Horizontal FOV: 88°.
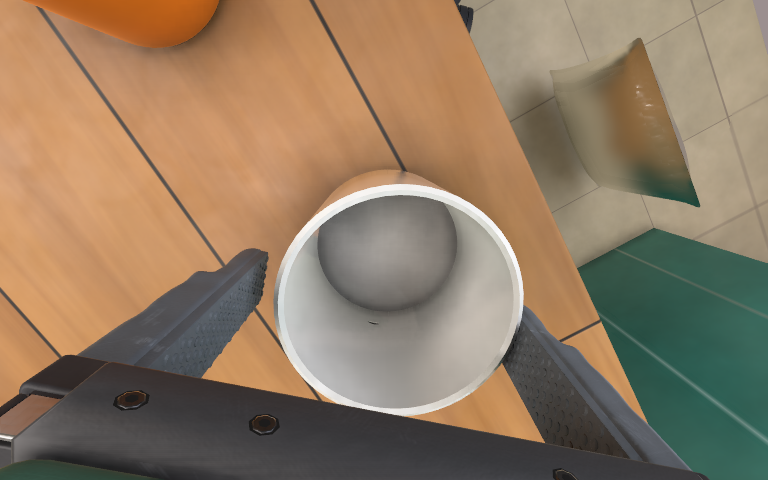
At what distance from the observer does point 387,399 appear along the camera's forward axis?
0.575 ft

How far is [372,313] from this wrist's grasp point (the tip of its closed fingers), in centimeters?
7.4

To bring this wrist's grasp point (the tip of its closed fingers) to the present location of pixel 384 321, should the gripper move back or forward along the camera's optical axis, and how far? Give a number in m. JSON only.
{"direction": "forward", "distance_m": 0.063}

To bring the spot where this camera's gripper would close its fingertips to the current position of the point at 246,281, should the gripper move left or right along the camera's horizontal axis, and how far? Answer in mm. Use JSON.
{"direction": "left", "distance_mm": 53}

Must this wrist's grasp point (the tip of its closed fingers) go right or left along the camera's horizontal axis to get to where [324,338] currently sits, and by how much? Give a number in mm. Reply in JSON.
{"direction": "left", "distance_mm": 30}

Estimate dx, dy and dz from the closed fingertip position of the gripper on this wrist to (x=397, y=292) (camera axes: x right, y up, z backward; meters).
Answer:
(0.009, -0.006, -0.074)

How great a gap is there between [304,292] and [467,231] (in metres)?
0.091

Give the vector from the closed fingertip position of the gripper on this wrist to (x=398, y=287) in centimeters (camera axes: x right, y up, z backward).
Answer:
(0.9, -0.3, -7.3)

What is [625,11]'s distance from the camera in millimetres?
1056

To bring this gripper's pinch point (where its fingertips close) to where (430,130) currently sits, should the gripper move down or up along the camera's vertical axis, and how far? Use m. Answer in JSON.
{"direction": "up", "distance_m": 0.094}

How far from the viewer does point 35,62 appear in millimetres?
220

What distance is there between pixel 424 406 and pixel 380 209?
0.387 ft

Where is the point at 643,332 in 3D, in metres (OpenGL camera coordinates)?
(0.574, -0.204, -0.876)

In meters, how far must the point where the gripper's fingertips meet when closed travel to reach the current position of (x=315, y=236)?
0.069

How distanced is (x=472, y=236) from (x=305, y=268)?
0.088 metres

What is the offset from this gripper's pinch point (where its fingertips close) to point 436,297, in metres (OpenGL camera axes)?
(0.033, -0.008, -0.068)

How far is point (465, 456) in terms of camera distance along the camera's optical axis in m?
0.066

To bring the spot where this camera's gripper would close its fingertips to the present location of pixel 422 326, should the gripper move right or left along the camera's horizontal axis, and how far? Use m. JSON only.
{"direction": "right", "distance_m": 0.022}

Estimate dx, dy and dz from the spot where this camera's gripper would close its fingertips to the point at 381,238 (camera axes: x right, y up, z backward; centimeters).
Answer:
(-0.2, 2.9, -6.4)

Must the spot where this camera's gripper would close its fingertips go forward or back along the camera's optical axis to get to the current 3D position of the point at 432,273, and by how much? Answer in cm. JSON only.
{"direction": "forward", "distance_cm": 7.2}
